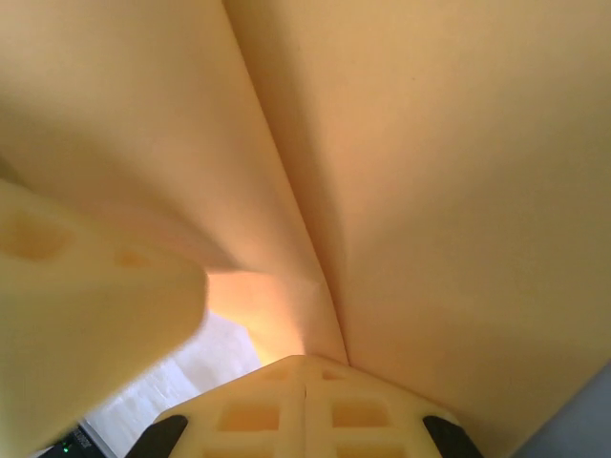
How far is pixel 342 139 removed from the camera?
0.217 ft

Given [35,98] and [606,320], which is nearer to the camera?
[606,320]

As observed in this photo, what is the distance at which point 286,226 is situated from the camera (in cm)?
8.2

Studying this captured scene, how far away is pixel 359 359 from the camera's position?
0.083 meters

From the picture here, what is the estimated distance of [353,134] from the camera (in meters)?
0.064

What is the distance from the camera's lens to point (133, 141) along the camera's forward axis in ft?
0.273

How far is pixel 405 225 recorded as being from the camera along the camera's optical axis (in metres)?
0.064

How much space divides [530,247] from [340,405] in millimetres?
43

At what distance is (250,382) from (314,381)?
0.013 metres

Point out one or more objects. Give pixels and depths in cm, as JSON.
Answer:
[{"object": "creased paper", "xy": [431, 191], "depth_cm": 5.9}]

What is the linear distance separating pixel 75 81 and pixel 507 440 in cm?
11.0

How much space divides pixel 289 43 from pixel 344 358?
0.218 feet

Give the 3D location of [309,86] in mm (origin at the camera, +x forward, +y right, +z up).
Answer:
(67, 1, 26)

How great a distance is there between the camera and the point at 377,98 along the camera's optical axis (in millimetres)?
59

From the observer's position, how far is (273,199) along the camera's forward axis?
0.265ft

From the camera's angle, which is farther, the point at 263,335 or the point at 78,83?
the point at 263,335

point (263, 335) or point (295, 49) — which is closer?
point (295, 49)

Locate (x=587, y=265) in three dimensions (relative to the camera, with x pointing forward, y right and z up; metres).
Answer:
(0.048, 0.037, -0.004)
